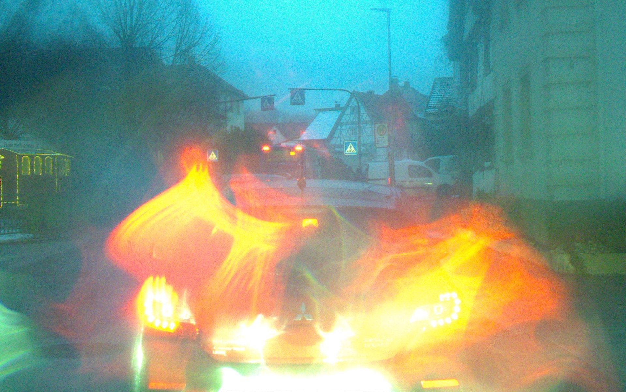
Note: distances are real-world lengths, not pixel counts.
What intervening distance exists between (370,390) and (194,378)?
77cm

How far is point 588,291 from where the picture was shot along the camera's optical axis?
14.2 metres

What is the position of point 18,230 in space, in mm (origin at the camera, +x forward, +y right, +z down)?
(26225, -6877, 902)

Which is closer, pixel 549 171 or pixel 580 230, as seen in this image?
pixel 580 230

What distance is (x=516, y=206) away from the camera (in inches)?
785

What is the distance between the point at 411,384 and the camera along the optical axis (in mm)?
4855

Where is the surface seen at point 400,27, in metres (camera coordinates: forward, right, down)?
(33.70, 2.70, -4.92)

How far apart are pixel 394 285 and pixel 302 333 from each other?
460 millimetres

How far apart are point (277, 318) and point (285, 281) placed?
17 centimetres

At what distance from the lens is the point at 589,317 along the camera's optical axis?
11160mm

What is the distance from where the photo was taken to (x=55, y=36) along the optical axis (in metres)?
27.2

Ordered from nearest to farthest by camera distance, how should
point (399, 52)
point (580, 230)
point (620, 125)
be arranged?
1. point (580, 230)
2. point (620, 125)
3. point (399, 52)

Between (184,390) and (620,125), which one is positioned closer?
(184,390)

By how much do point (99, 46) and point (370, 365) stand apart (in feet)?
96.4

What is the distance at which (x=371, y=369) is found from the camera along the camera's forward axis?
4.88 m

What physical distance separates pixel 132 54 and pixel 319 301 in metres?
44.7

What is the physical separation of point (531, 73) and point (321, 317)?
15145mm

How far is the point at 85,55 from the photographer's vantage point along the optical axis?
37.2 m

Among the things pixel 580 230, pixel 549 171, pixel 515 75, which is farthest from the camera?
pixel 515 75

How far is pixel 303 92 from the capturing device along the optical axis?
208 ft

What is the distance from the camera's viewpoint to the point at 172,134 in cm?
6379

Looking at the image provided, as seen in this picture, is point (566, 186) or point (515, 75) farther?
point (515, 75)

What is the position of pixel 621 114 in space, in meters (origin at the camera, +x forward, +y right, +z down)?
(16.48, 4.58, -1.14)
